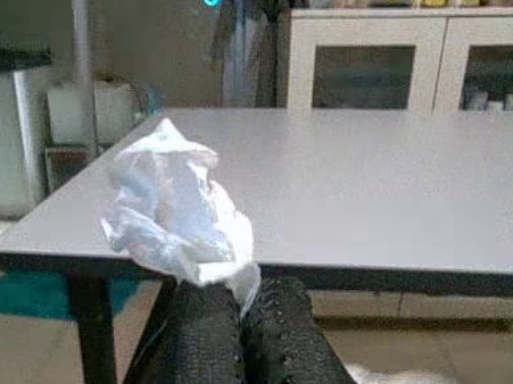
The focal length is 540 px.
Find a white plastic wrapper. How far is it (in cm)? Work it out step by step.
Position in the image: (174, 217)
Endpoints: (111, 171), (252, 238)
Span in the image = sqrt((252 - 111)^2 + (238 - 171)^2) = 156 px
Real span: about 2.8 cm
Depth = focal length * real span / span in the image = 540 * 2.8 / 156 = 9.7 cm
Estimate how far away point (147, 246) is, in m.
0.087
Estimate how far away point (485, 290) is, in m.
0.388
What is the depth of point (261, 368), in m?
0.072
